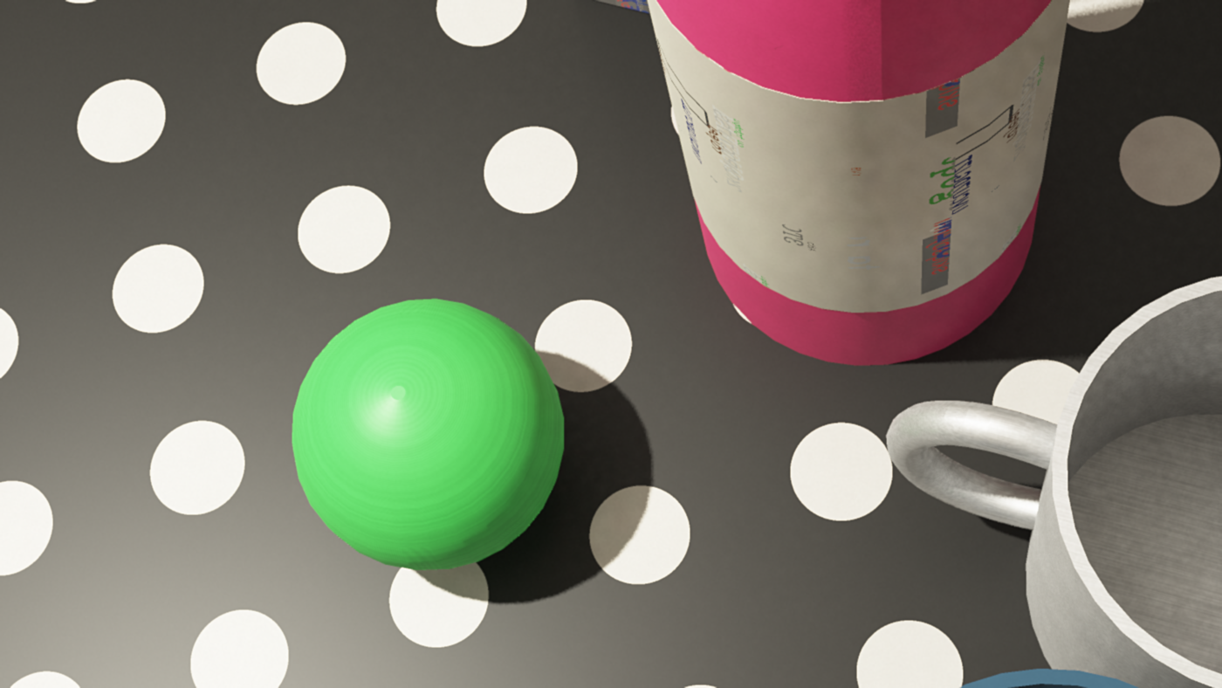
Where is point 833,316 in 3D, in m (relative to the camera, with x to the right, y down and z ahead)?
(0.054, -0.007, 0.504)

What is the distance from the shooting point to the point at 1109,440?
0.51m

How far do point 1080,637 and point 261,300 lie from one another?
24.1cm

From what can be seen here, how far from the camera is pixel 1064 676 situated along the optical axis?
0.41 meters

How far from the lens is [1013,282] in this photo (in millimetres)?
535

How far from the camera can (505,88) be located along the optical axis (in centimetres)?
57.6

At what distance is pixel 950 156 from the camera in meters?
0.42

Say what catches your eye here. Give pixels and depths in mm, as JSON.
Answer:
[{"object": "mug", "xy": [1115, 493], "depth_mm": 511}]

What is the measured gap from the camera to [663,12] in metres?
0.40

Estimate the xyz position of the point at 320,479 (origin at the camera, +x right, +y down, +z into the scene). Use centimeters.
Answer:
(-6.9, 3.2, 48.8)

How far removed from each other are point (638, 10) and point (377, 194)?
0.09m

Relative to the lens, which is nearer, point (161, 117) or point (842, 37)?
point (842, 37)

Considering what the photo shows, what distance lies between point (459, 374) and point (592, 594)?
0.08 metres

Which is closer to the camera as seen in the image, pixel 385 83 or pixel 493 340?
pixel 493 340

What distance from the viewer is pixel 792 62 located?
0.38 m

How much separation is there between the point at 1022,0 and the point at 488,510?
7.15 inches

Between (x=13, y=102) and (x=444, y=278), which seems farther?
(x=13, y=102)

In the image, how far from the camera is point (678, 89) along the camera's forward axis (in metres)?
0.44
